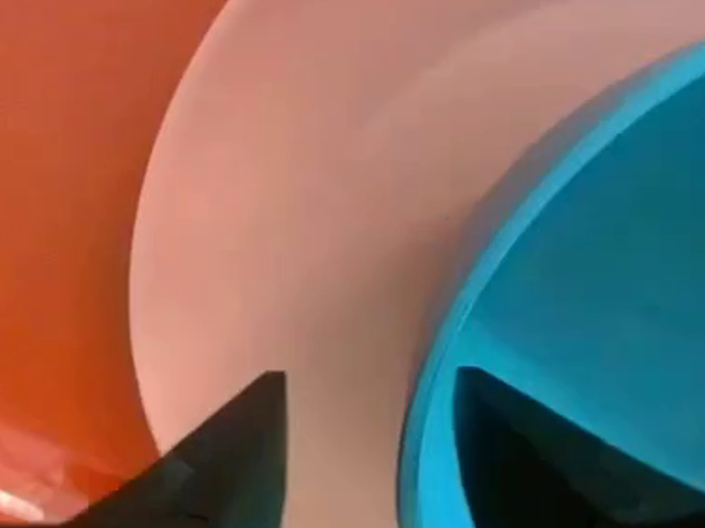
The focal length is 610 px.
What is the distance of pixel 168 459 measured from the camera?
69 millimetres

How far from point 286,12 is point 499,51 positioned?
0.170ft

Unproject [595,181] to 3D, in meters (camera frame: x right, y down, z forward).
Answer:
(0.047, -0.016, 0.122)

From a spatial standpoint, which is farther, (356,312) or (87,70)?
(356,312)

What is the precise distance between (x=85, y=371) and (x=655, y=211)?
0.500ft

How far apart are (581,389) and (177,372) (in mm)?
101

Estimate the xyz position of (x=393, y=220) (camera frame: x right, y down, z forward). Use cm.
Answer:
(1.1, -1.1, 16.5)

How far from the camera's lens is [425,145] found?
15.8 cm

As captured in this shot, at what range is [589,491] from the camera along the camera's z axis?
0.064 m

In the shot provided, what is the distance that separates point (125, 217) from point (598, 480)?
133 millimetres

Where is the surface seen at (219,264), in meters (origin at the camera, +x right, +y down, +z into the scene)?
(-0.035, 0.000, 0.156)

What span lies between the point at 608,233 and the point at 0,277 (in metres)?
0.154

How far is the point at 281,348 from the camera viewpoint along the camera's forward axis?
171 millimetres

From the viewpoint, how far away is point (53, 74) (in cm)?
14.9

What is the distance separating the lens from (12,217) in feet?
0.519

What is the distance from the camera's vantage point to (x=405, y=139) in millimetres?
157

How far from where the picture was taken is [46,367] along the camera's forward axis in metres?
0.171

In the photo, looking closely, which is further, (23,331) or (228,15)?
(23,331)

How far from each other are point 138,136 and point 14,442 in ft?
0.336

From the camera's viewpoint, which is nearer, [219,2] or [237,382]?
[219,2]

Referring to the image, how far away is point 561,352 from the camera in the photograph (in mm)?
141
